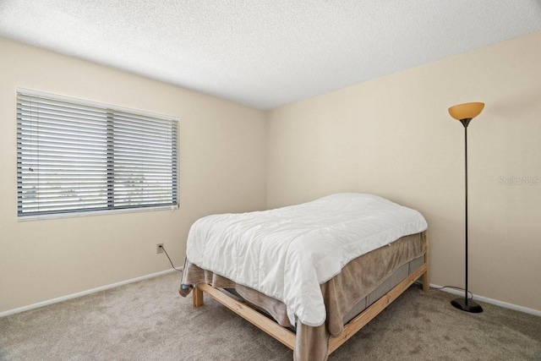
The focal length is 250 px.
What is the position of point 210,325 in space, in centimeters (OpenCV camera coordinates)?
(-45, 110, 189)

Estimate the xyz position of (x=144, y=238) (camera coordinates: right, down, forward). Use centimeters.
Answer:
(-146, 67, 287)

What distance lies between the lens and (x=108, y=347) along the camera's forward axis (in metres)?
1.64

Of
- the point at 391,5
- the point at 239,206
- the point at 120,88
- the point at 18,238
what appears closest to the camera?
the point at 391,5

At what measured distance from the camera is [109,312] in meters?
2.10

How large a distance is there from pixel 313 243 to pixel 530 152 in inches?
84.7

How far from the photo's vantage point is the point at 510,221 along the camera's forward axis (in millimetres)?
2152

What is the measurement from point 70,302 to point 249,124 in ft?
10.0

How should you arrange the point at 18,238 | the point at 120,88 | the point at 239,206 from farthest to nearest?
the point at 239,206
the point at 120,88
the point at 18,238

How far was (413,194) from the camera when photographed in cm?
269

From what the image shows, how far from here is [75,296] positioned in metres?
2.38

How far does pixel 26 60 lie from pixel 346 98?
10.8 ft

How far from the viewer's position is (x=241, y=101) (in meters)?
3.78

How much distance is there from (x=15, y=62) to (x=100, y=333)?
234cm

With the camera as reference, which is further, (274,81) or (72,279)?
(274,81)

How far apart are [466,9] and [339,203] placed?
187 centimetres

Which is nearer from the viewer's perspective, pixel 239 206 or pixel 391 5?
pixel 391 5

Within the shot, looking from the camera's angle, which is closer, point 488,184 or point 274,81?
point 488,184

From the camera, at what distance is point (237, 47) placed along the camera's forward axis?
2.26m

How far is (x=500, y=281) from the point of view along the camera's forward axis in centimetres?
220

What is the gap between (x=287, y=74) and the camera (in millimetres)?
2840

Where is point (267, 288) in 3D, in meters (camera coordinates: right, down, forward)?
(-0.02, 0.61, 1.39)

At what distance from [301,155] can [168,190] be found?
6.33 ft
